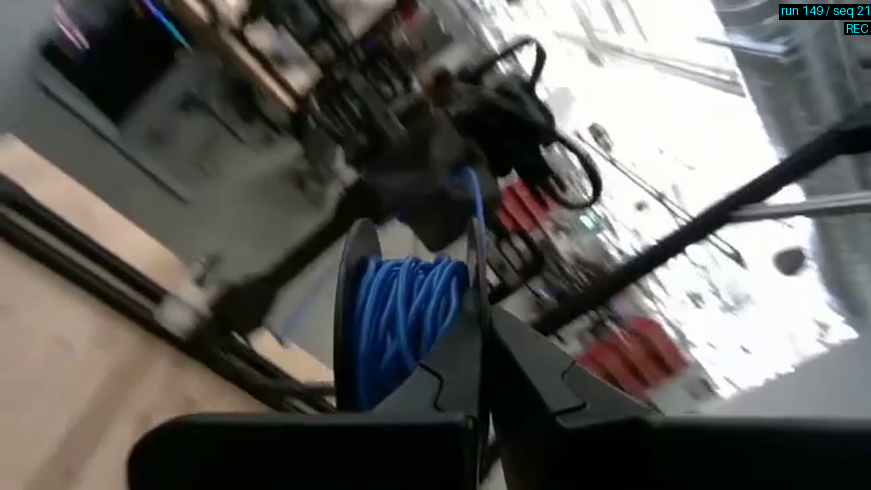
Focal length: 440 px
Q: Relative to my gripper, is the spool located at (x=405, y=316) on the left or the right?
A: Left, no doubt.
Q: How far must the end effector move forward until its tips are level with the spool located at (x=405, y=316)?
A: It's 0.2 inches.
